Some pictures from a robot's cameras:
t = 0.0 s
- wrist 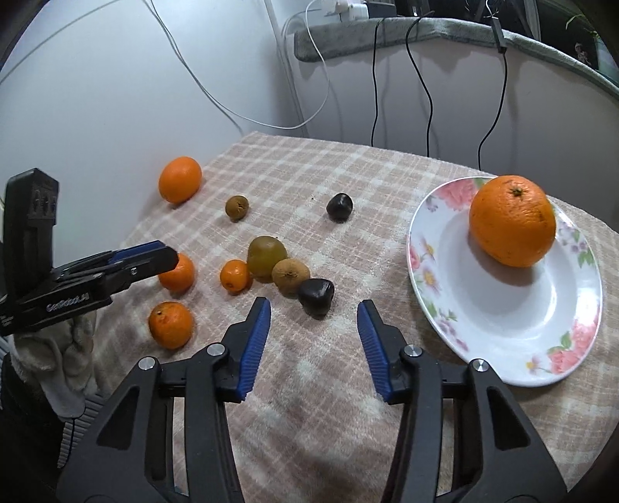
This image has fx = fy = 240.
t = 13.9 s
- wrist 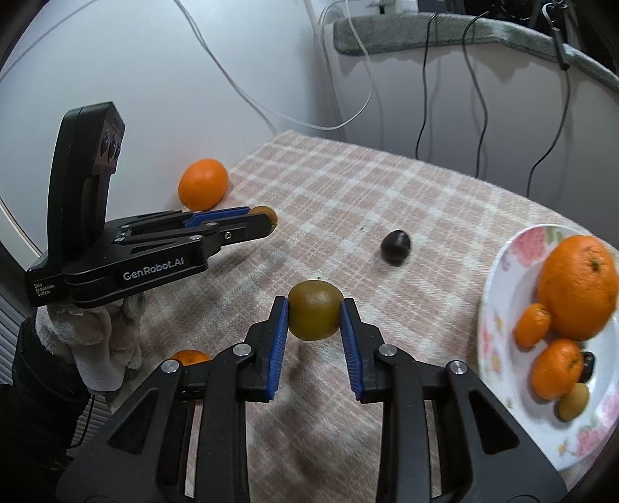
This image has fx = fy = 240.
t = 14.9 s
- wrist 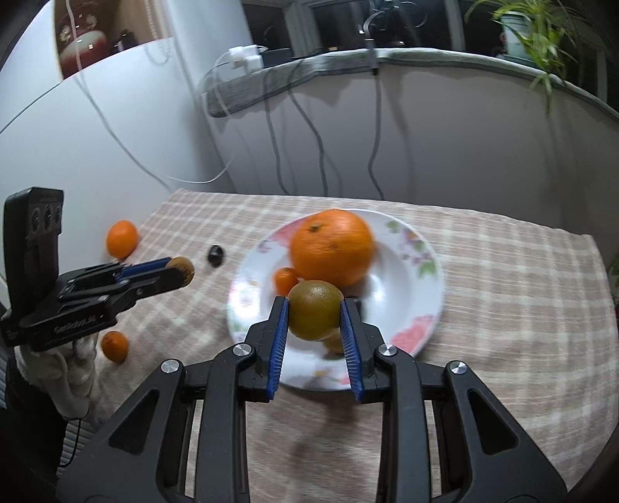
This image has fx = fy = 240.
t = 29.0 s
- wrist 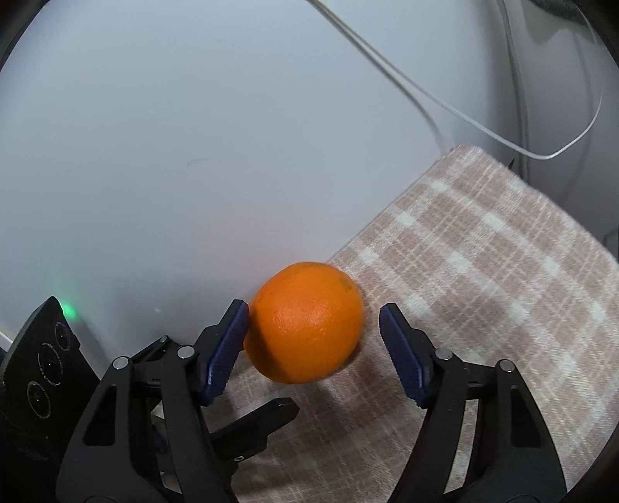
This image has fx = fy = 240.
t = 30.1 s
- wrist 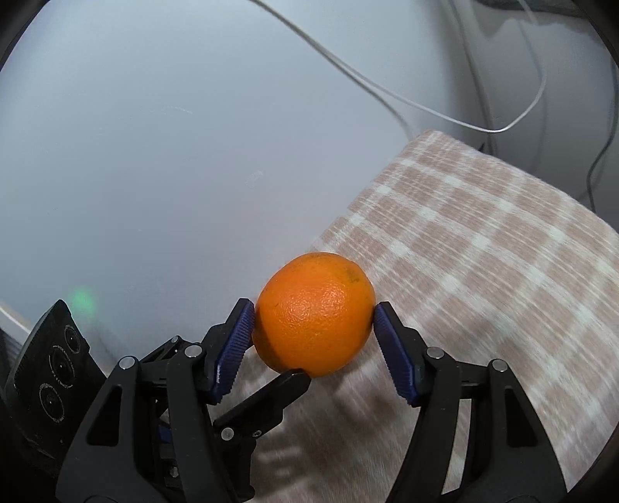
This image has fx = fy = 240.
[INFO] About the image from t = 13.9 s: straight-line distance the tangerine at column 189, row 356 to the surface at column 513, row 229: 284mm
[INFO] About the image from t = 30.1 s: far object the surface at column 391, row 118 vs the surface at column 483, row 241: the surface at column 391, row 118
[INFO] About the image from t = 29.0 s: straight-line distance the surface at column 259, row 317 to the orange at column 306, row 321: 24mm
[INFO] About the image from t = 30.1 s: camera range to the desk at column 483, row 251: 128mm
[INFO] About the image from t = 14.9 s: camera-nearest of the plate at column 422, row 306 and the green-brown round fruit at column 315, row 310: the green-brown round fruit
